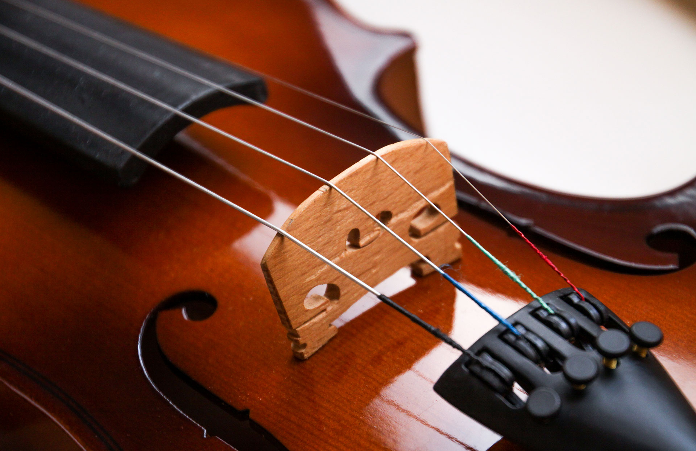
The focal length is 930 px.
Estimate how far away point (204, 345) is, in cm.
20.2
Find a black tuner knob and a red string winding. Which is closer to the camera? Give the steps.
Black tuner knob: pixel (612, 346), depth ≈ 15.8 cm
Red string winding: pixel (548, 261), depth ≈ 17.9 cm
Compare the depths: 15.8 < 17.9
Closer to the camera: black tuner knob
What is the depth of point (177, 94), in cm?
23.1
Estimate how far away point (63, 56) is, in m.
0.252
